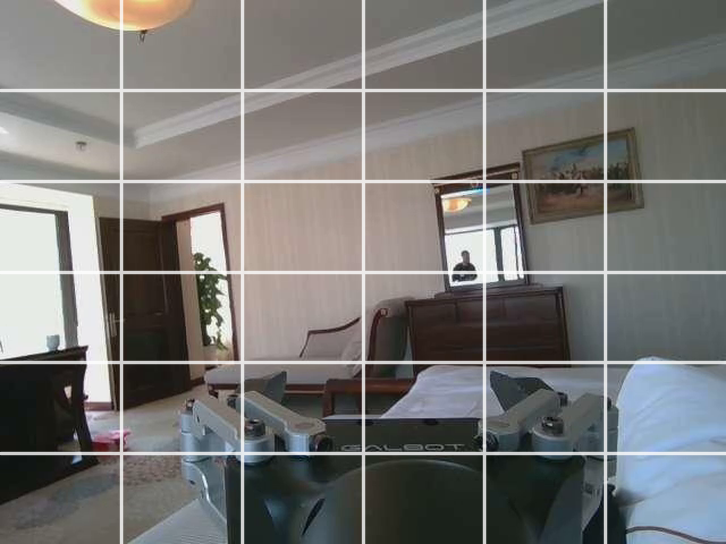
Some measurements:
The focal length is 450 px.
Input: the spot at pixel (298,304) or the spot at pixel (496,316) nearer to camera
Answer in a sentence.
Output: Comparing how far the spot at pixel (298,304) and the spot at pixel (496,316) are from the camera, the nearer is the spot at pixel (496,316).
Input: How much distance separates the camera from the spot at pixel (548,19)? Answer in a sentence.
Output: Looking through the camera, the spot at pixel (548,19) is about 2.62 metres away.
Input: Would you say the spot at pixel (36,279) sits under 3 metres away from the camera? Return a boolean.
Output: false
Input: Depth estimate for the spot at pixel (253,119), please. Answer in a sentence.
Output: The distance between the lens and the spot at pixel (253,119) is 3.59 metres.
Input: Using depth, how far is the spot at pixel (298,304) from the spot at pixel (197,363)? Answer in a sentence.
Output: The spot at pixel (298,304) and the spot at pixel (197,363) are 1.74 metres apart.
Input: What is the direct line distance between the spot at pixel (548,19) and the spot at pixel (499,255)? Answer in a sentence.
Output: distance from the spot at pixel (548,19) to the spot at pixel (499,255) is roughly 1.69 metres
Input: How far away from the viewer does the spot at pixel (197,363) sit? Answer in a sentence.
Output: The scene depth at the spot at pixel (197,363) is 5.28 metres.
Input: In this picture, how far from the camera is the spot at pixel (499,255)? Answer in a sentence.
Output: The spot at pixel (499,255) appears at a camera distance of 3.64 metres.
